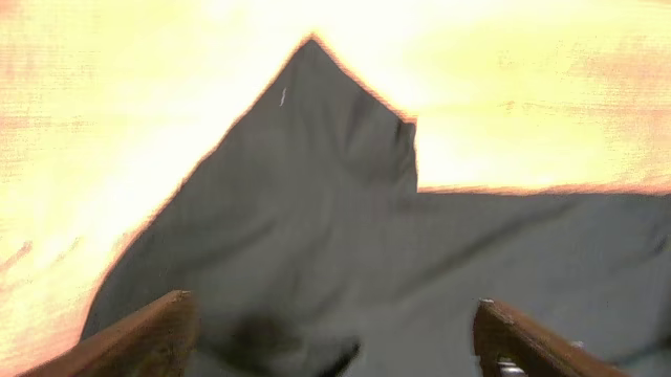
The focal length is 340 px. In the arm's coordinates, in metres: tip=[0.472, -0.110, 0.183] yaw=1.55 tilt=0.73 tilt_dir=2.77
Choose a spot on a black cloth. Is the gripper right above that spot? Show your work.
Black cloth: at (315, 189)
Going straight down, the gripper lands at: (265, 280)
Gap right in the picture ≈ 0.038 m
Gap up in the picture ≈ 0.078 m
Picture right, in the arm's axes = (cos(yaw), sin(yaw)) = (cos(1.55), sin(1.55)) = (0.021, 1.000)
Picture up, in the arm's axes = (-sin(yaw), cos(yaw)) = (-1.000, 0.021)
Move = gap right × picture right + gap up × picture up = 0.038 × (0.021, 1.000) + 0.078 × (-1.000, 0.021) = (-0.077, 0.040) m
New position = tip + move = (0.472, -0.110) + (-0.077, 0.040) = (0.395, -0.070) m
Distance to move = √((-0.077)² + 0.040²) = 0.087 m
Lined up (within 0.02 m)? 0.087 ≥ 0.02, so no
